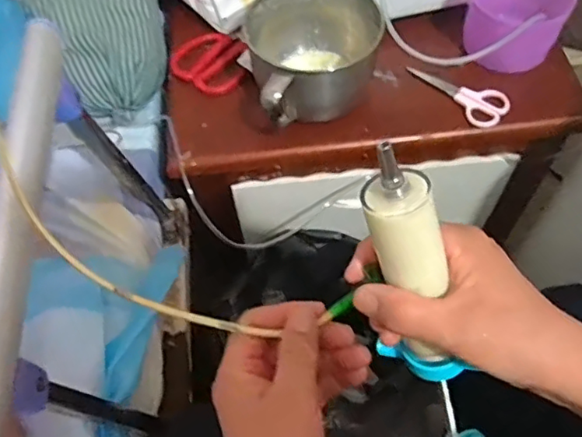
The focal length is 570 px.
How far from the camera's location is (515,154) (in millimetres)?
657

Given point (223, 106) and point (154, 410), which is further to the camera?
point (223, 106)

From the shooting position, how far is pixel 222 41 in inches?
26.45

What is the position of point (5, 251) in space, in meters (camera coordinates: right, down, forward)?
(-0.188, 0.021, 0.369)

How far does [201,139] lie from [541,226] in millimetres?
450

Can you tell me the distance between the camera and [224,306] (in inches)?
27.85

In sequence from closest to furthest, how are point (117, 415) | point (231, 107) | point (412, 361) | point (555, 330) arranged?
point (555, 330) < point (412, 361) < point (117, 415) < point (231, 107)

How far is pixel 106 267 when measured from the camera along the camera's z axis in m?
0.587

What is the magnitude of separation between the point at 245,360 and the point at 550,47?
0.477 m

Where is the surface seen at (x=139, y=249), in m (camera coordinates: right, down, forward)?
(-0.167, 0.034, 0.623)

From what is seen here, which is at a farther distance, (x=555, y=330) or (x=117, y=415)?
(x=117, y=415)

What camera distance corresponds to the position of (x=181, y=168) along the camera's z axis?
0.603 m

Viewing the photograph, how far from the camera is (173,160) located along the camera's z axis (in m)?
0.604

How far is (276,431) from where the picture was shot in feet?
1.028

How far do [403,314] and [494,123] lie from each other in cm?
36.0

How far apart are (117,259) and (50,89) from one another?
208mm

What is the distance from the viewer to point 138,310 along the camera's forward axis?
0.562m

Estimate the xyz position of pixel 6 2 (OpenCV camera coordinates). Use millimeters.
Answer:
(-353, -268, 682)

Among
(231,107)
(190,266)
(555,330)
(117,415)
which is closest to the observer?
(555,330)

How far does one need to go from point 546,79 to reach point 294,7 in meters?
0.284

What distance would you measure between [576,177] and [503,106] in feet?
0.440

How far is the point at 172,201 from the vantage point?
72.4 cm

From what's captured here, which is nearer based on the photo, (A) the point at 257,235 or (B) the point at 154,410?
(B) the point at 154,410
